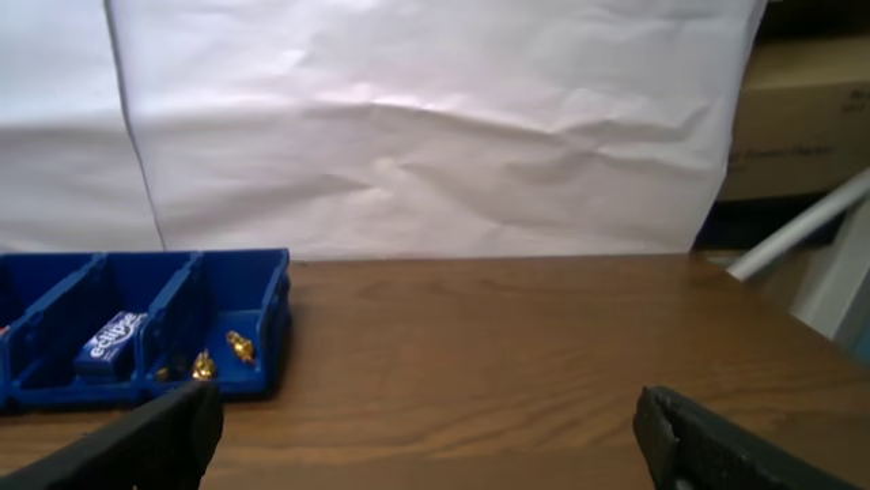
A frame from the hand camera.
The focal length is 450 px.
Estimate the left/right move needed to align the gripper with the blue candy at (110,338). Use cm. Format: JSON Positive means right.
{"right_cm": -29.5}
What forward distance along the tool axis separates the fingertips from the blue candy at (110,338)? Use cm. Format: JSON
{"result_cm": 23.3}
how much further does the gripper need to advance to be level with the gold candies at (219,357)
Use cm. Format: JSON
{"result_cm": 26.8}
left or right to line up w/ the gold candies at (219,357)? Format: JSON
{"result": "left"}
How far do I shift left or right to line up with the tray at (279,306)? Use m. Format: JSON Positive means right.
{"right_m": -0.160}
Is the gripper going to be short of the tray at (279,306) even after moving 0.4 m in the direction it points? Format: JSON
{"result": false}
